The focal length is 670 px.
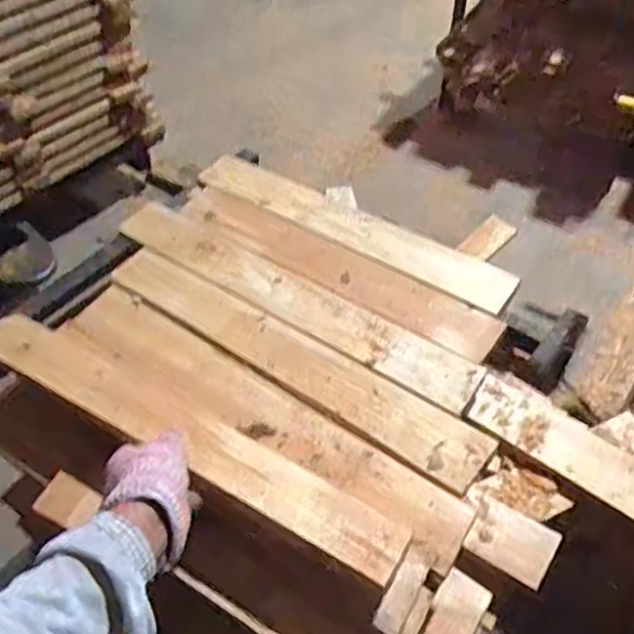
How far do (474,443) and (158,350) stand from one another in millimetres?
367

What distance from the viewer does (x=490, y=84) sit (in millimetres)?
2077

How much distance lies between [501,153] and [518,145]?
0.188ft

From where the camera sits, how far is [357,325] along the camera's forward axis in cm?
81.2

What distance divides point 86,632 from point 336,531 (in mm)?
237

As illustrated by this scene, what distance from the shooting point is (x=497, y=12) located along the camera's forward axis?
205.1 centimetres

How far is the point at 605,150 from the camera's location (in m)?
2.112

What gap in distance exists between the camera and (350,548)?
0.603m

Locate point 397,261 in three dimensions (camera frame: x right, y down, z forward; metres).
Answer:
(0.106, -0.074, 0.884)

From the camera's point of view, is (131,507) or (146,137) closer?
(131,507)

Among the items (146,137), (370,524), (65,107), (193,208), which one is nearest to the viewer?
(370,524)

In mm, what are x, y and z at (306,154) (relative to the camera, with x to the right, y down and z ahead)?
(-40, -599, 2450)

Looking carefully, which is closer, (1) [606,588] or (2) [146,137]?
(1) [606,588]

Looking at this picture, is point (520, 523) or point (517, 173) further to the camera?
point (517, 173)

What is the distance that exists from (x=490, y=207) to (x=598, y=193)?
1.094ft

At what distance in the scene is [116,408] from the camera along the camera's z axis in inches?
28.01

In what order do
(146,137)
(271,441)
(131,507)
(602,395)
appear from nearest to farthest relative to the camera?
(131,507) < (271,441) < (602,395) < (146,137)

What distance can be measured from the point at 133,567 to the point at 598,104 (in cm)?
205.6

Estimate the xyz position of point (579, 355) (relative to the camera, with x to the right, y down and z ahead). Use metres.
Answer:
(0.642, 0.093, 1.645)

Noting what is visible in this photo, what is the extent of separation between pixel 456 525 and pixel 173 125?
1.919 metres

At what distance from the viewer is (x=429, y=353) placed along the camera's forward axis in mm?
779

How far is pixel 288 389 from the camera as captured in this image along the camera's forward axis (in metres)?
0.758

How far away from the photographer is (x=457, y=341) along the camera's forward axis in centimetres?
78.0
